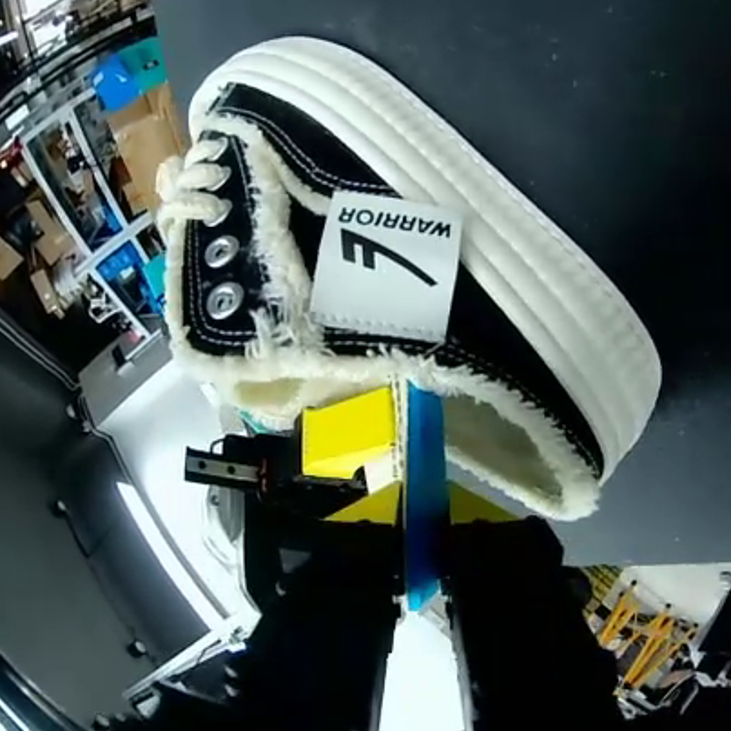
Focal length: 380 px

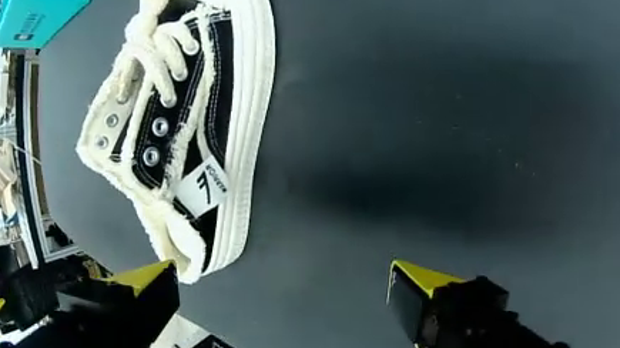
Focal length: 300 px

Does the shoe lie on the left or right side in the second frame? Left
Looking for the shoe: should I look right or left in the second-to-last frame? Right
